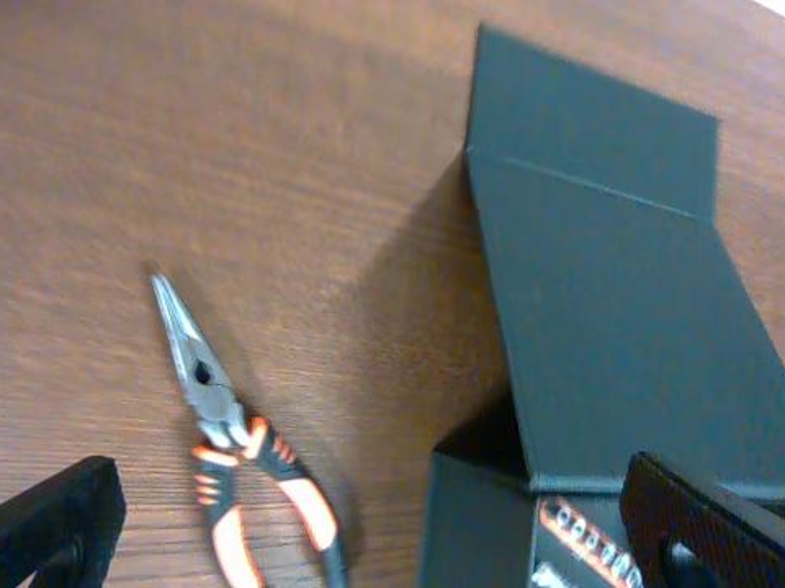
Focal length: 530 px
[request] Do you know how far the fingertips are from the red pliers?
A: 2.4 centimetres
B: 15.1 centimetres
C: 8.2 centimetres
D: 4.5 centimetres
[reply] B
